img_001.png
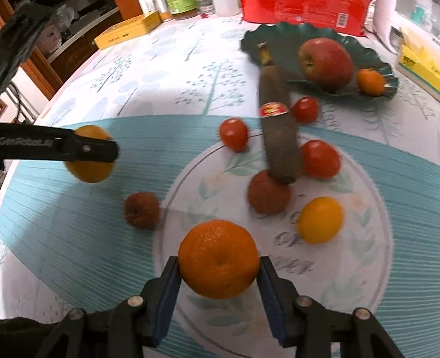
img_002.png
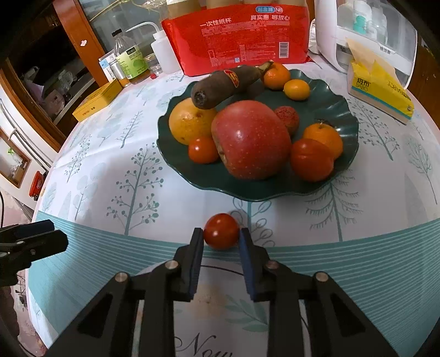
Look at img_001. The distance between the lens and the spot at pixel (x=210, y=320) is 0.12 m.
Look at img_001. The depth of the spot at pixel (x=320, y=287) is 0.12 m.
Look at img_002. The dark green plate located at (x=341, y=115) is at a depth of 0.15 m.
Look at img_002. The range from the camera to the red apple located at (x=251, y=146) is 0.10 m.
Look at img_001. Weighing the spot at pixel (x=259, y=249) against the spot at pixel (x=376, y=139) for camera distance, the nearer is the spot at pixel (x=259, y=249).
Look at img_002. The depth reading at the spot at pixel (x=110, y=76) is 0.37 m.
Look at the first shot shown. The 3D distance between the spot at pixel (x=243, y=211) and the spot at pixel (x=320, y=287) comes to 0.08 m.
